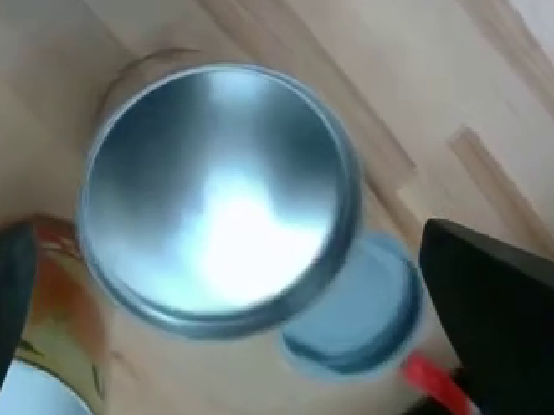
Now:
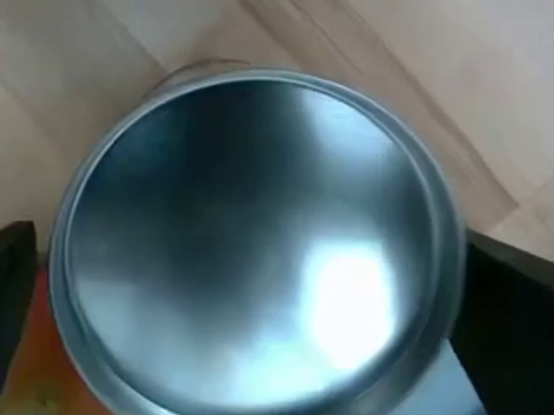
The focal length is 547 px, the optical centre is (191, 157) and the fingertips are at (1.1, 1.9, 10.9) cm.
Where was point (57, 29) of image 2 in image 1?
[41, 20]
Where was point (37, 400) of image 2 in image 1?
[53, 319]
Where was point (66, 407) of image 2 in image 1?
[70, 324]
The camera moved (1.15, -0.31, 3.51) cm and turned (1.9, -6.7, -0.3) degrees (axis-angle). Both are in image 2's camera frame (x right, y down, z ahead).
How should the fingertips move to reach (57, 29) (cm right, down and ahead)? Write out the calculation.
Match in image 1: (41, 20)
Lens distortion: small
Corrected for the turn = (41, 20) rotated by (-1.9, 6.7, 0.3) degrees = (109, 42)
Shift in x = 109 − 57 = 52 px
Pixels from centre = 109 − 191 = -82 px
Depth = (focal length × move right − pixels from centre × move ahead) ÷ shift = (547 × 1.15 − (-82) × 3.51) ÷ 52 = (629.05 − (-287.82)) ÷ 52 = 916.87 ÷ 52 = 17.6 cm
Right of the camera = (x − centre x) × depth ÷ focal length = (57 − 191) × 17.6 ÷ 547 = -4.3 cm
Down from the camera = (y − centre y) × depth ÷ focal length = (29 − 157) × 17.6 ÷ 547 = -4.1 cm
Offset = (right, down, depth) − fingertips = (-4.3, -4.1, 17.6) − (1.1, 1.9, 10.9) = (-5.4, -6.0, 6.7) cm
Is that point where the fingertips would close? no
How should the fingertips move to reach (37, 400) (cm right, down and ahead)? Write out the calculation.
Match in image 1: (53, 319)
Lens distortion: small
Corrected for the turn = (53, 319) rotated by (-1.9, 6.7, 0.3) degrees = (117, 335)
Shift in x = 117 − 37 = 80 px
Pixels from centre = 117 − 191 = -74 px
Depth = (focal length × move right − pixels from centre × move ahead) ÷ shift = (547 × 1.15 − (-74) × 3.51) ÷ 80 = (629.05 − (-259.74)) ÷ 80 = 888.79 ÷ 80 = 11.1 cm
Right of the camera = (x − centre x) × depth ÷ focal length = (37 − 191) × 11.1 ÷ 547 = -3.1 cm
Down from the camera = (y − centre y) × depth ÷ focal length = (400 − 157) × 11.1 ÷ 547 = 4.9 cm
Offset = (right, down, depth) − fingertips = (-3.1, 4.9, 11.1) − (1.1, 1.9, 10.9) = (-4.2, 3.0, 0.2) cm
Is that point where the fingertips would close? no
